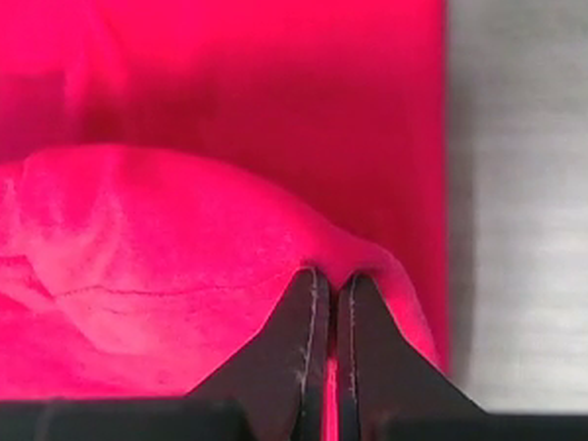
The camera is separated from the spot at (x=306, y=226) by 154 millimeters.
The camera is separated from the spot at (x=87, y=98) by 250 millimeters.
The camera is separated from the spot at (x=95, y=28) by 241 millimeters.
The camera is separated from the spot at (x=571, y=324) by 220 millimeters.
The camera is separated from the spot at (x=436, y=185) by 214 millimeters.
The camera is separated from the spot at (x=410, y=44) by 204 millimeters.
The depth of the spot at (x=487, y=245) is 222 millimeters.
